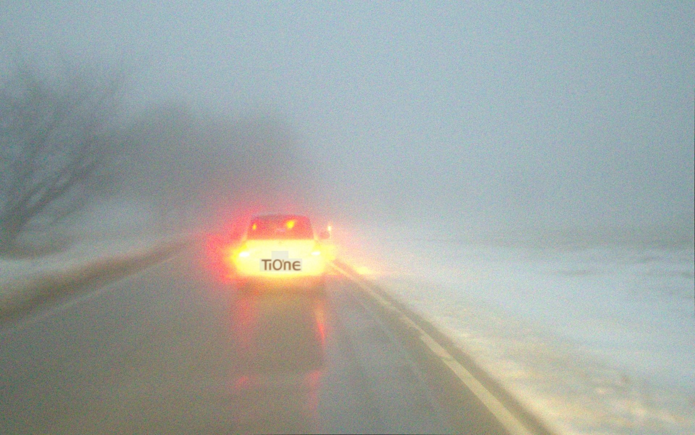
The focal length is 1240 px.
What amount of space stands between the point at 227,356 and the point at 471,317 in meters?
5.12

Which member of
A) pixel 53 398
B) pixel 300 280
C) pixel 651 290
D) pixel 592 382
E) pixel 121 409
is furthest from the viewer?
pixel 651 290

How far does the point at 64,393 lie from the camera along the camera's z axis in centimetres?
1011

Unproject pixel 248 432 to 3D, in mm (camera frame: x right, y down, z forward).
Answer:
(-648, 1457, 8299)

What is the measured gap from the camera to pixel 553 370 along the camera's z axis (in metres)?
11.6

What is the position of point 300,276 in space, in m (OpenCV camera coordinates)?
(-0.76, 1.05, 20.86)

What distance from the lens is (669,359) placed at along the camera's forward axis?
13.4 meters

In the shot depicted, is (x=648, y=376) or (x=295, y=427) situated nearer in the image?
(x=295, y=427)

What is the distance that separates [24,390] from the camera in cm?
1047

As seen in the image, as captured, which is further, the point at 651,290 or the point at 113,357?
the point at 651,290

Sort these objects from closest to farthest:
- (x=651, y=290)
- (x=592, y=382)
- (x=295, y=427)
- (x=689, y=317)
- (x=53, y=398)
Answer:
(x=295, y=427), (x=53, y=398), (x=592, y=382), (x=689, y=317), (x=651, y=290)

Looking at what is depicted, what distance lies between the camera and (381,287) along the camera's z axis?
21.9 metres

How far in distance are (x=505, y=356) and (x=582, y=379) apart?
1467mm

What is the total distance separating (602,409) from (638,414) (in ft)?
0.95

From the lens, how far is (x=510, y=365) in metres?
11.3

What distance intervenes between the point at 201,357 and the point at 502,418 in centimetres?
450

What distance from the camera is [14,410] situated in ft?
30.3

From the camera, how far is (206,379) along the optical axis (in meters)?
10.8

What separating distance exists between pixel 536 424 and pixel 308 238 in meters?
12.5

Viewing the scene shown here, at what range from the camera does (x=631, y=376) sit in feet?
38.7

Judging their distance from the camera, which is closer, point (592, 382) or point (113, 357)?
point (592, 382)

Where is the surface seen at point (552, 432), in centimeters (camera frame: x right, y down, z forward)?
(139, 145, 829)

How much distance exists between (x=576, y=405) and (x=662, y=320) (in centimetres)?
1014
